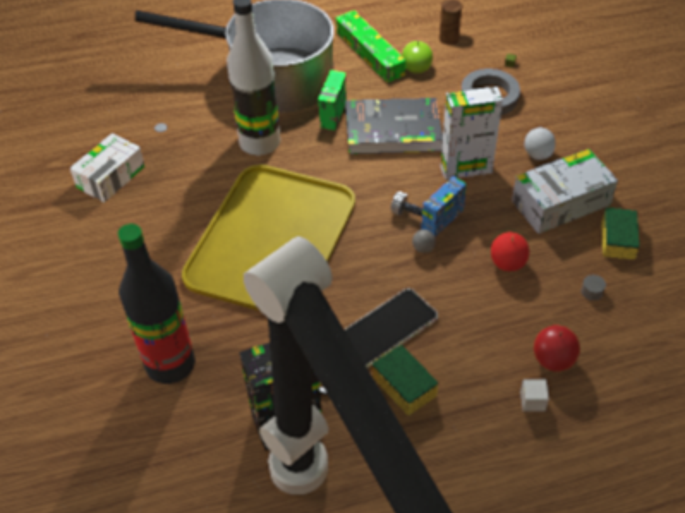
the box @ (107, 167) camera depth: 1.64 m
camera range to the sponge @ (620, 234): 1.54 m
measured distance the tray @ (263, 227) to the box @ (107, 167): 0.29 m
